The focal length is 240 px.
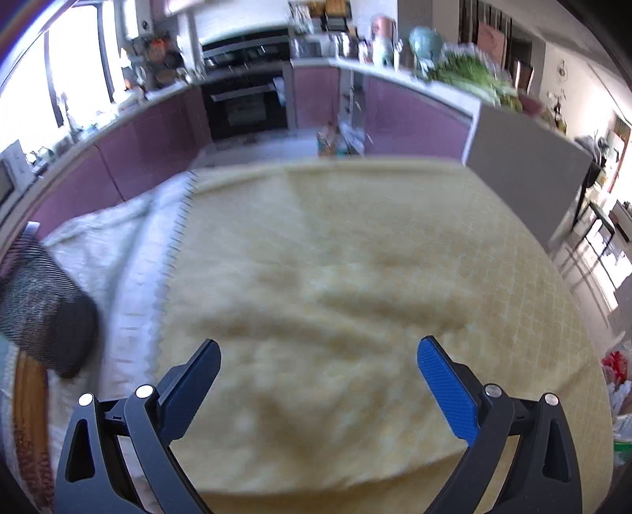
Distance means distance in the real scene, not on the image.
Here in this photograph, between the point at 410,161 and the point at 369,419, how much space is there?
0.823 feet

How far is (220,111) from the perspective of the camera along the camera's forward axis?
1716mm

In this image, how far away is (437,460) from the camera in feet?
0.249

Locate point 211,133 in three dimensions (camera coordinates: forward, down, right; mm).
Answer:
(1867, -1329, -1014)

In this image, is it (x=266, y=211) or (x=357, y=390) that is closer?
(x=357, y=390)

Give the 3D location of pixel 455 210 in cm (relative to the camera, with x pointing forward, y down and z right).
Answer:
(18.0, -5.5, 11.9)

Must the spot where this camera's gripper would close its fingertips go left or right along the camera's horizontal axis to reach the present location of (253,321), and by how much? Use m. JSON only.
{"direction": "left", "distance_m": 0.036}

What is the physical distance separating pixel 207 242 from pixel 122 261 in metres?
0.094

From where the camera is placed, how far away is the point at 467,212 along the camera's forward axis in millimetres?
178

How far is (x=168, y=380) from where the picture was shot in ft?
0.233

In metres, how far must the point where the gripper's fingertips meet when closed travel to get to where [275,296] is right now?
0.036

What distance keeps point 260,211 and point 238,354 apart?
112 millimetres

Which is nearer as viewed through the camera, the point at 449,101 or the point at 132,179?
the point at 449,101

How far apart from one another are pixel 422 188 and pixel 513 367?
169mm

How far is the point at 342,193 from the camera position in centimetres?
19.3

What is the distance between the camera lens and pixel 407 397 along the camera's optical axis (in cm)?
9.9

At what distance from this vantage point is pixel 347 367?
0.112m

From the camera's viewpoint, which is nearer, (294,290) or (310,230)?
(294,290)

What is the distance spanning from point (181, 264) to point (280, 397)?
11.9cm

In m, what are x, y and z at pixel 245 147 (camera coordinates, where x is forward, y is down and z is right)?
(2.007, -1.199, -0.689)

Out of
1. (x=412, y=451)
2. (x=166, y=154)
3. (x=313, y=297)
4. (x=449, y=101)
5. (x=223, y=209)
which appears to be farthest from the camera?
(x=166, y=154)

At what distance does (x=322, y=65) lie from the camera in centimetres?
149.2

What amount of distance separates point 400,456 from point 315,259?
12.2cm

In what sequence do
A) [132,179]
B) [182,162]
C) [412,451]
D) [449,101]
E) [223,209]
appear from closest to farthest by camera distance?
[412,451]
[223,209]
[449,101]
[132,179]
[182,162]

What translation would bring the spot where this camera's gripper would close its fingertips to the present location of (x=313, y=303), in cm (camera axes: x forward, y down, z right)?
(0.5, -2.0, -0.3)

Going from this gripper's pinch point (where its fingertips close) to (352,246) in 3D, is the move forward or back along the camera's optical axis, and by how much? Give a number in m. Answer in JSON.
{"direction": "forward", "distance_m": 0.029}

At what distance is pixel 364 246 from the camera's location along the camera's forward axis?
0.158m
